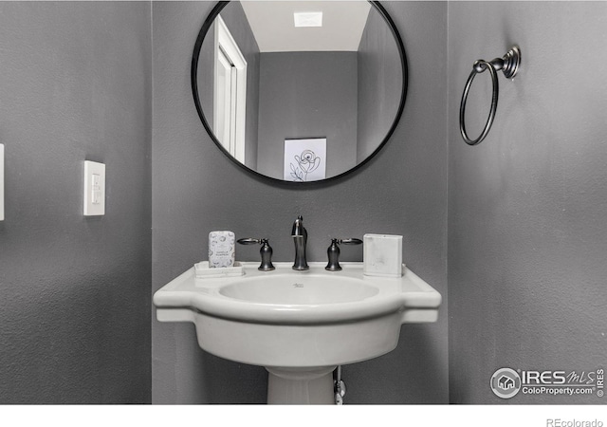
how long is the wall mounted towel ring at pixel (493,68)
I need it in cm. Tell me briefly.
I'd put the wall mounted towel ring at pixel (493,68) at 21.9 centimetres.
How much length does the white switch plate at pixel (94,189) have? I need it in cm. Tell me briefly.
Looks like 11.5 centimetres.
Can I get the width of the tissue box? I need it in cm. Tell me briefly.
I'd estimate 10.2 centimetres.
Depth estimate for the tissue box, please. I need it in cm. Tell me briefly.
I'd say 124.2 centimetres.
